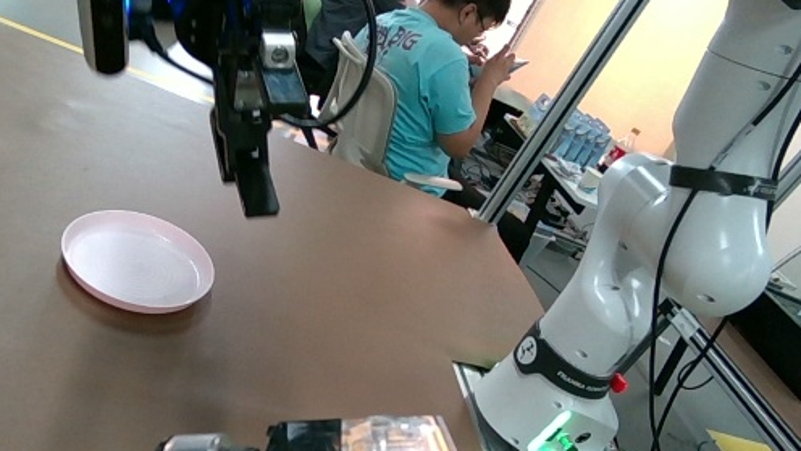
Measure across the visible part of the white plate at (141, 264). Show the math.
True size ~ 19.2 cm
Edge pixels: (64, 237), (211, 287)
Size in pixels = sqrt((211 - 64)**2 + (287 - 237)**2) = 155 px
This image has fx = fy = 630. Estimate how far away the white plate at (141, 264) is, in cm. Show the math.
Distance from the camera = focal length * true size / size in pixels = 630 * 19.2 / 155 = 78.0 cm
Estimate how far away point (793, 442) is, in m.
1.388
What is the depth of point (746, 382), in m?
1.516
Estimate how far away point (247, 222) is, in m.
1.034
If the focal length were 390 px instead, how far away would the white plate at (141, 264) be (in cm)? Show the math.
Distance from the camera = focal length * true size / size in pixels = 390 * 19.2 / 155 = 48.3 cm
